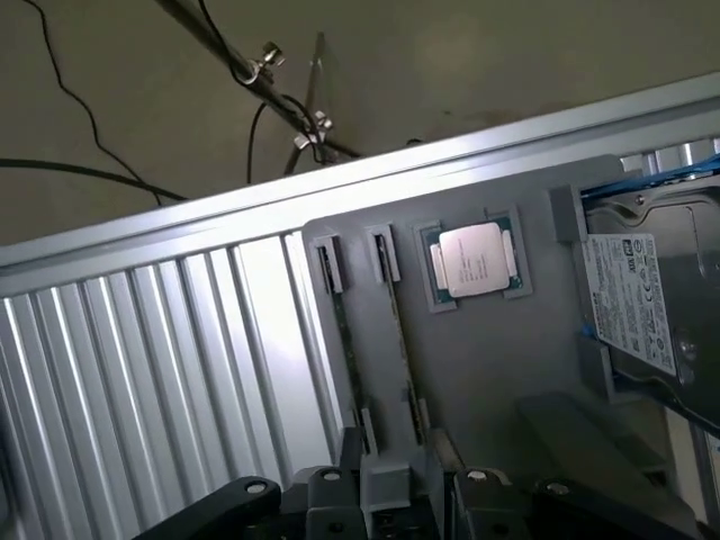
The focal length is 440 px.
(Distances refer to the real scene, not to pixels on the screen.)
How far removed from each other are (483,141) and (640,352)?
0.156 meters

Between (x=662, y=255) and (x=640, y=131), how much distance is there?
5.55 inches

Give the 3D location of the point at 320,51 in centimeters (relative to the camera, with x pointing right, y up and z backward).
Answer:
(-10.1, 58.2, -114.3)

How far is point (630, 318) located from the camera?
213 millimetres

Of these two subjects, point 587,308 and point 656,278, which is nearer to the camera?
point 656,278

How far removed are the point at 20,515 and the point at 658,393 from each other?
45.2cm

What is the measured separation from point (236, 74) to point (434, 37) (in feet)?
2.852

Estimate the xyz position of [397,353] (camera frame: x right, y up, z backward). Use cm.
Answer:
(2.6, -5.2, -29.5)

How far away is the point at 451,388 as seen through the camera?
0.964 feet

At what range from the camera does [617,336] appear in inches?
9.17

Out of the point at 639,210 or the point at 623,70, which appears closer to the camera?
the point at 639,210

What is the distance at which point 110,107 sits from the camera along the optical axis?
4.009ft

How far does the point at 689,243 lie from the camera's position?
15.9cm

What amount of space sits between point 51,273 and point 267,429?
199mm

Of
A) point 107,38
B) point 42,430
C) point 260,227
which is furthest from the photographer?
point 107,38

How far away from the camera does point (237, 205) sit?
30.9 centimetres

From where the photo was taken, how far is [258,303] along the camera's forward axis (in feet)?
1.034

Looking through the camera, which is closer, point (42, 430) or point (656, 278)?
point (656, 278)

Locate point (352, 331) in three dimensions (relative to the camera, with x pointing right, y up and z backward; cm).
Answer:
(-0.4, -3.8, -29.8)

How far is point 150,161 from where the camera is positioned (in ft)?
3.980

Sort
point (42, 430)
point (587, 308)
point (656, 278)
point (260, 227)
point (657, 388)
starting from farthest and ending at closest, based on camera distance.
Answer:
point (42, 430) → point (260, 227) → point (587, 308) → point (657, 388) → point (656, 278)

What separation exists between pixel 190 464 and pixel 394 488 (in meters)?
0.157

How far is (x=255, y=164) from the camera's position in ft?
3.866
